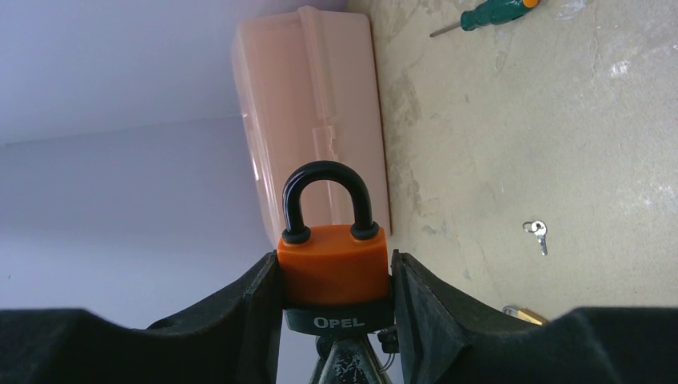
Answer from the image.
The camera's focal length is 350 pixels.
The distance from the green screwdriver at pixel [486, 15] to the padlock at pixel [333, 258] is 0.305 meters.
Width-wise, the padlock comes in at 0.041 meters.
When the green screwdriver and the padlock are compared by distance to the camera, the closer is the padlock.
